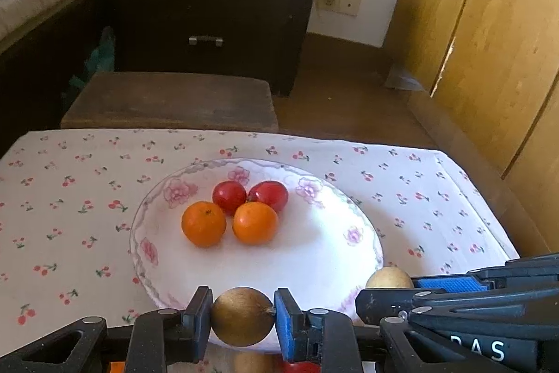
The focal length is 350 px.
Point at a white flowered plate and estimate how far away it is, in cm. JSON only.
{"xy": [325, 251], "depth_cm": 27.7}
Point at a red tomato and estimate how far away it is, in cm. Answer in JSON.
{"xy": [268, 192], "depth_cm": 28.4}
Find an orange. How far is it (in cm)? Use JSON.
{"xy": [204, 219], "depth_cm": 25.3}
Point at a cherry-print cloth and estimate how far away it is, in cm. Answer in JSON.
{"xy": [34, 255], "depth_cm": 23.7}
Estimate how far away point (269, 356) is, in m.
0.192
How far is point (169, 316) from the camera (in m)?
0.105
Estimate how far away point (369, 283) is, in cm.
17.7
